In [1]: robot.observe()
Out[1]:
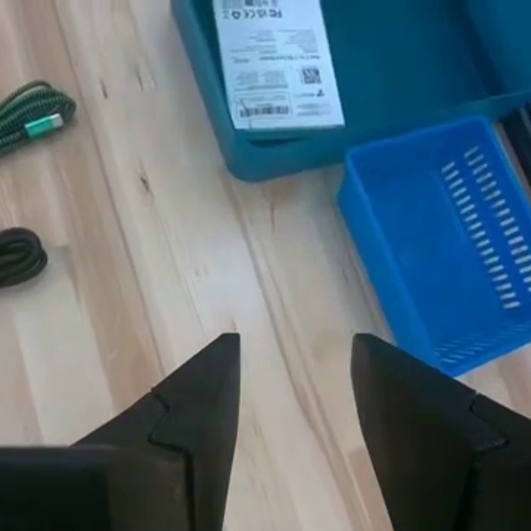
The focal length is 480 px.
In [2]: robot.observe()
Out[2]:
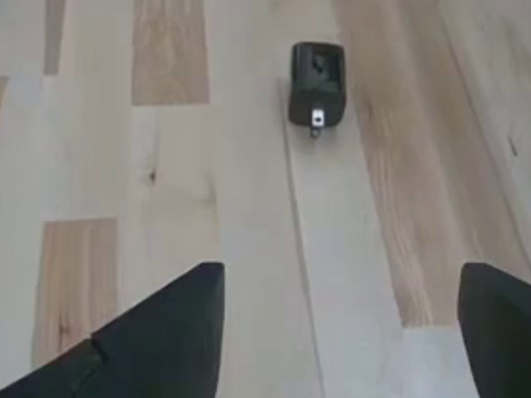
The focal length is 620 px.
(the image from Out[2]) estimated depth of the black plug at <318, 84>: 34.6 cm
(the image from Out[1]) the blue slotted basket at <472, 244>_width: 11.9 cm
